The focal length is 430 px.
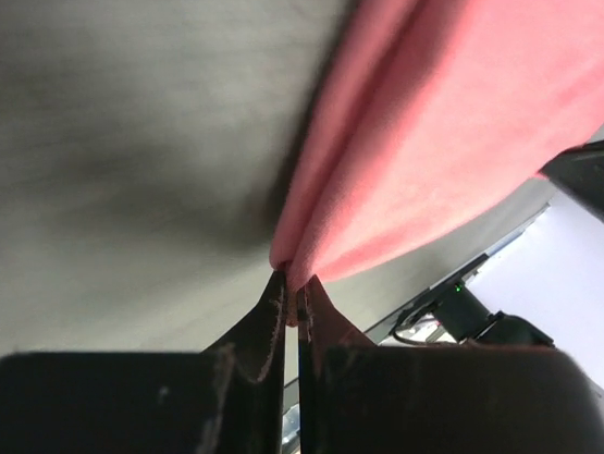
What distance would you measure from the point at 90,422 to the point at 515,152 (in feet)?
0.806

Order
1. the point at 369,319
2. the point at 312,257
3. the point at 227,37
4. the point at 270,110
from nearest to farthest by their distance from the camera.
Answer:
1. the point at 227,37
2. the point at 270,110
3. the point at 312,257
4. the point at 369,319

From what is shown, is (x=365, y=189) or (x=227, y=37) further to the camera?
(x=365, y=189)

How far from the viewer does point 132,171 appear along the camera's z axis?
86 mm

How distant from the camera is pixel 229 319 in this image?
0.183m

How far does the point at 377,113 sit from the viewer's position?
11.9 centimetres

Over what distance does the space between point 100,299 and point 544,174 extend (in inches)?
11.24

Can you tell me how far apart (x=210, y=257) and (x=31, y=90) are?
0.252ft

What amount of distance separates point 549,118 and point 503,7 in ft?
0.416

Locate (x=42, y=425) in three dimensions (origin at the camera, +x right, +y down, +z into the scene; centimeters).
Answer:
(-1.8, 1.4, 3.0)

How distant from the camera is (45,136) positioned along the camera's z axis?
6.9 centimetres

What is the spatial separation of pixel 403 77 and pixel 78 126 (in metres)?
0.081

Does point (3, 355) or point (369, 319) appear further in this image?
point (369, 319)

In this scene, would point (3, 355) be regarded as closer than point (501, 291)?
Yes

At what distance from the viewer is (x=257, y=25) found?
0.258 ft

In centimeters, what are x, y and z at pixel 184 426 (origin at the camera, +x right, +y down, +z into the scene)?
(-0.8, 1.4, 3.0)

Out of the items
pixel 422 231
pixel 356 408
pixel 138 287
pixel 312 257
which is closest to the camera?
pixel 356 408

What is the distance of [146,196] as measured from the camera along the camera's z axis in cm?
9.4

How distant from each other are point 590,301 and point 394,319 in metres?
0.469

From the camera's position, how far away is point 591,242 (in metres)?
0.728

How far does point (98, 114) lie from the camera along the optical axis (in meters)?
0.072

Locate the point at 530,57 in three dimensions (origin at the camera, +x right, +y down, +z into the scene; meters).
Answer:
(0.082, -0.061, 0.152)

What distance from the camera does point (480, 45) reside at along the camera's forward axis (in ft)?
0.406
